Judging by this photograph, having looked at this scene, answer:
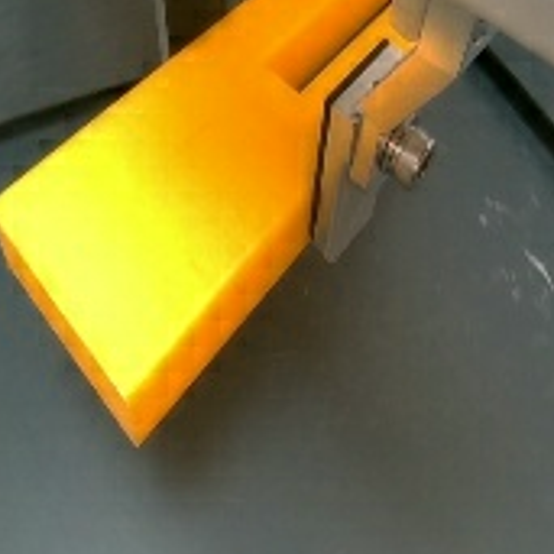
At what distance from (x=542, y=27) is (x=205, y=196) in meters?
0.083

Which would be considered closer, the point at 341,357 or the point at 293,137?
the point at 293,137

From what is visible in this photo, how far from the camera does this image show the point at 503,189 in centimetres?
22.5

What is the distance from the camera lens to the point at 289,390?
0.573 ft

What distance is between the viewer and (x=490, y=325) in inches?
7.66

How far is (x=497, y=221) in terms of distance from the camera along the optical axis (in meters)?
0.217

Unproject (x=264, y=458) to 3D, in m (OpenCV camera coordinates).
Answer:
(-0.004, 0.043, 0.164)

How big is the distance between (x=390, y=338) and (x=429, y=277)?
0.093 ft

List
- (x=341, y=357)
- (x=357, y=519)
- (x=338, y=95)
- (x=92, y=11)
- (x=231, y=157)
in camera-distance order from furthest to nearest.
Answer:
(x=92, y=11), (x=341, y=357), (x=357, y=519), (x=231, y=157), (x=338, y=95)

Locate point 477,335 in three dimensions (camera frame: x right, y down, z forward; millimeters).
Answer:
(73, 16, 192)

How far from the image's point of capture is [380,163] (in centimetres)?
11.8

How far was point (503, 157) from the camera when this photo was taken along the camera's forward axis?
234 mm

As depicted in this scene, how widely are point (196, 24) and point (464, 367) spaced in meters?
0.129

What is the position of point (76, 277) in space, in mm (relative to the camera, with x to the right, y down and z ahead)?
(-47, 0, 116)

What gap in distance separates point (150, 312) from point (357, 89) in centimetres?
6.0

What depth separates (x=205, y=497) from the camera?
156mm

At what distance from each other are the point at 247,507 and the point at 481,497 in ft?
0.241

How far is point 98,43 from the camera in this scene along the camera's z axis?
21.2cm

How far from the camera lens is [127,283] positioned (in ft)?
0.384

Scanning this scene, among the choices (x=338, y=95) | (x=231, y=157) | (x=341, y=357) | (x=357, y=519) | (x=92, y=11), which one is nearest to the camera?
(x=338, y=95)

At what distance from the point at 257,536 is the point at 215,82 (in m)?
0.102

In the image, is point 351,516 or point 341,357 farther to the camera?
point 341,357
